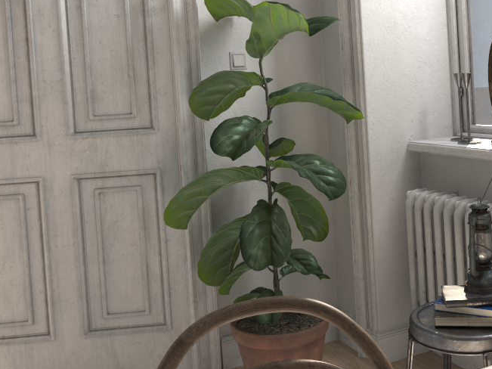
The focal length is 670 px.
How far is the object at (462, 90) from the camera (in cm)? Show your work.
Opposite edges: (462, 72), (462, 143)
Actual size ≈ 30.3 cm
Size in pixels = 143 - 72 = 71 px
Distance from the camera = focal length × actual size / size in pixels = 670 × 30.3 / 71 = 285.9 cm
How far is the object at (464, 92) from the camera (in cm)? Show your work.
Opposite edges: (463, 72), (468, 144)
Actual size ≈ 29.5 cm
Size in pixels = √((468 - 463)² + (144 - 72)²) = 72 px
Distance from the camera = focal length × actual size / size in pixels = 670 × 29.5 / 72 = 274.5 cm
